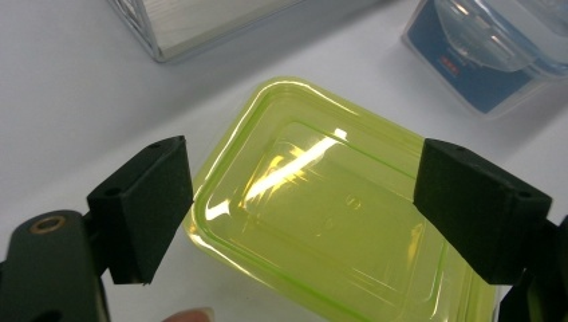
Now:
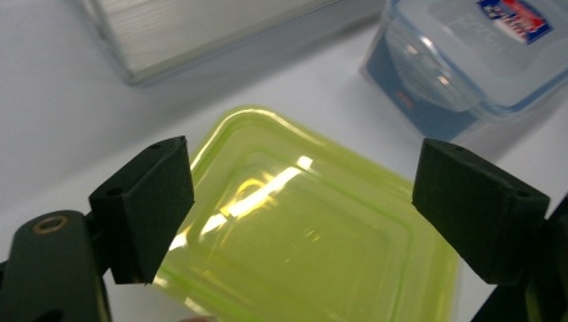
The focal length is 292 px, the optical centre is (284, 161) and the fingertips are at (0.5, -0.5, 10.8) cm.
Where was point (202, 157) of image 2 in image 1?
[240, 129]
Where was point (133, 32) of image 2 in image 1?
[160, 10]
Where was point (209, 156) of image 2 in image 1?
[247, 128]
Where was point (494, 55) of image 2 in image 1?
[552, 13]
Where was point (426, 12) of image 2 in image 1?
out of view
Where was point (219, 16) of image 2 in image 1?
out of view
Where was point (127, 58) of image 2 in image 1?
[156, 36]
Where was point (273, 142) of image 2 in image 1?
[311, 112]
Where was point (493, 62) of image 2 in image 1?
[550, 18]
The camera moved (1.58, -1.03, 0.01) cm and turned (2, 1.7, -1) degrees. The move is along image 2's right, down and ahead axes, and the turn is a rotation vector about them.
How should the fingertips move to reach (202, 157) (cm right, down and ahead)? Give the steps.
Match in image 1: (240, 129)
Lens distortion: small
Corrected for the turn = (240, 129) rotated by (-2, -1.7, 1) degrees = (232, 138)
Disparity in x = 232 - 202 = 30 px
Pixels from centre = 232 - 284 = -52 px
Depth = (focal length * move right - pixels from centre * move ahead) / disparity = (292 * 1.58 - (-52) * 0.01) / 30 = (461.36 - (-0.52)) / 30 = 461.88 / 30 = 15.4 cm
Right of the camera = (x - centre x) * depth / focal length = (202 - 284) * 15.4 / 292 = -4.3 cm
Down from the camera = (y - centre y) * depth / focal length = (157 - 161) * 15.4 / 292 = -0.2 cm
From the fingertips = (right, down, depth) - fingertips = (-4.3, -0.2, 15.4) - (0.5, -0.5, 10.8) = (-4.8, 0.3, 4.6) cm
Between the fingers? no
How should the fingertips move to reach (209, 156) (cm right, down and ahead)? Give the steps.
Match in image 1: (247, 128)
Lens distortion: small
Corrected for the turn = (247, 128) rotated by (-2, -1.7, 1) degrees = (239, 137)
Disparity in x = 239 - 209 = 30 px
Pixels from centre = 239 - 284 = -45 px
Depth = (focal length * move right - pixels from centre * move ahead) / disparity = (292 * 1.58 - (-45) * 0.01) / 30 = (461.36 - (-0.45)) / 30 = 461.81 / 30 = 15.4 cm
Right of the camera = (x - centre x) * depth / focal length = (209 - 284) * 15.4 / 292 = -4.0 cm
Down from the camera = (y - centre y) * depth / focal length = (156 - 161) * 15.4 / 292 = -0.3 cm
From the fingertips = (right, down, depth) - fingertips = (-4.0, -0.3, 15.4) - (0.5, -0.5, 10.8) = (-4.5, 0.2, 4.6) cm
Between the fingers? no
